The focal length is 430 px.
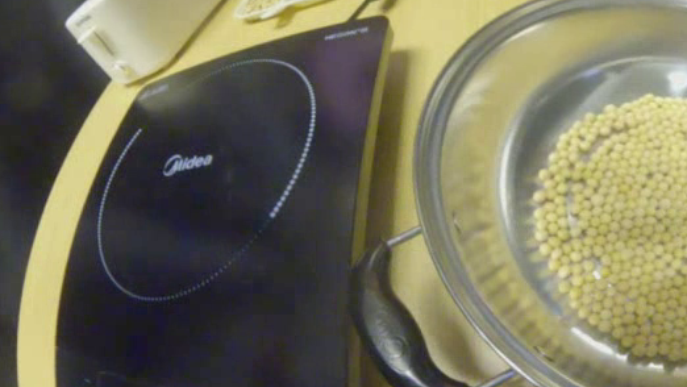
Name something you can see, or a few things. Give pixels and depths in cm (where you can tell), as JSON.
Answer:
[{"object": "white toaster", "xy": [150, 3]}, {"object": "steel pot", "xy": [466, 180], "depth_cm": 19.9}, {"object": "black induction cooktop", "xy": [216, 233], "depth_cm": 24.0}]

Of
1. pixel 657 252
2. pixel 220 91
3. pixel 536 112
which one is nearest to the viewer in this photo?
pixel 657 252

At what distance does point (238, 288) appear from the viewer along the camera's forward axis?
0.213 meters

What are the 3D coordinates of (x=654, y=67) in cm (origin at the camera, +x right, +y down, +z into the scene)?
(18.8, -10.0, 20.6)

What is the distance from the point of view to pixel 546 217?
0.203 m

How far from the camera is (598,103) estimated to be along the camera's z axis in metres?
0.221

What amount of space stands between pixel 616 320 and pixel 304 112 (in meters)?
0.224

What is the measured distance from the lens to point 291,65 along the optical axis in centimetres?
30.0

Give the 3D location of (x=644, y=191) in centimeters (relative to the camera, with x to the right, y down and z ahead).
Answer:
(15.9, -0.4, 18.4)

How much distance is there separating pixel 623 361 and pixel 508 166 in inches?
5.17

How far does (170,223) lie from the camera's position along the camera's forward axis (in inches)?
10.35

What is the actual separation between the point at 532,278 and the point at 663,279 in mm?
68

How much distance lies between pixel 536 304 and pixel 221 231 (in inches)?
6.93

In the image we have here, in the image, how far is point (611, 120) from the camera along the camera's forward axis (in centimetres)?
21.4

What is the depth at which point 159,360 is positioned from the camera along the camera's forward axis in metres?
0.215

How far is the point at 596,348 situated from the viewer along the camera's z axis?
15.5cm

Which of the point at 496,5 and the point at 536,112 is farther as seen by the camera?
the point at 496,5
